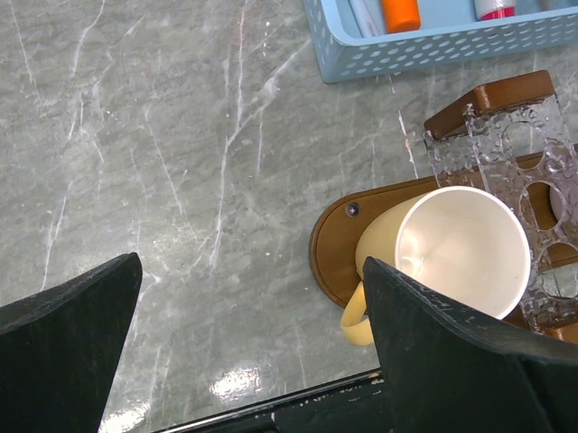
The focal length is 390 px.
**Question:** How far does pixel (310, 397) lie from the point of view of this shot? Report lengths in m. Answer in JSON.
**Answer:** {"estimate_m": 0.326}

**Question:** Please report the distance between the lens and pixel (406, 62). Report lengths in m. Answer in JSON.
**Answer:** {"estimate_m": 0.347}

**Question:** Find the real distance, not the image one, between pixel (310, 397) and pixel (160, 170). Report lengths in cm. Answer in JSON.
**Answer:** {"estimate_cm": 22.9}

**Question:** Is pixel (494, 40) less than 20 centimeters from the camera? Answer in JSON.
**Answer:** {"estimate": false}

